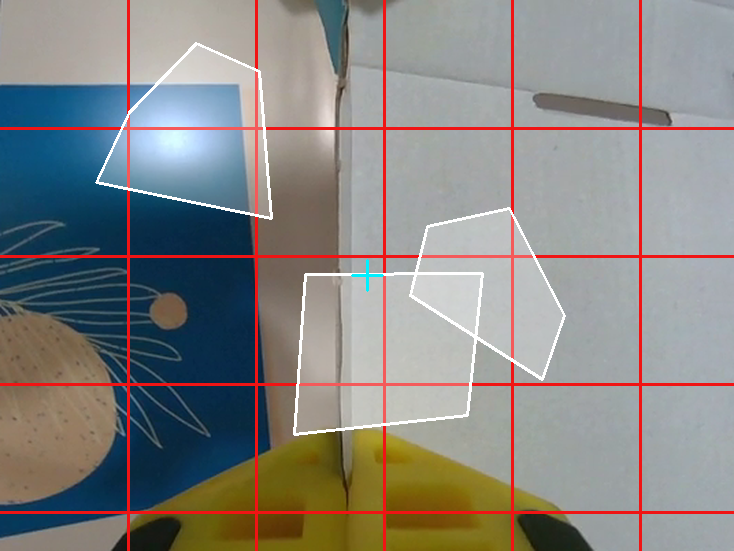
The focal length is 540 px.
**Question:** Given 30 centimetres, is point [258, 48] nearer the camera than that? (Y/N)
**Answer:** N

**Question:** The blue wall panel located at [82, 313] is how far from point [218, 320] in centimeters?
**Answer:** 12.8 centimetres

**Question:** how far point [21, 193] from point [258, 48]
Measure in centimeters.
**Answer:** 27.5 centimetres

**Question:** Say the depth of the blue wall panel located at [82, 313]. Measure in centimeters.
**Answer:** 50.3 centimetres

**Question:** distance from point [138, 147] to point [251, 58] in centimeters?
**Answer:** 14.9 centimetres

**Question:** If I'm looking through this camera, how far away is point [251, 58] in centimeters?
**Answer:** 55.1 centimetres

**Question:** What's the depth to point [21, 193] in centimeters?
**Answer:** 48.8 centimetres

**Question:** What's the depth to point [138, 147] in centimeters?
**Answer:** 51.9 centimetres

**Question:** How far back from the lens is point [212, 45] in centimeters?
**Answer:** 54.0 centimetres

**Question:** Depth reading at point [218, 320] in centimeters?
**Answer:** 53.9 centimetres

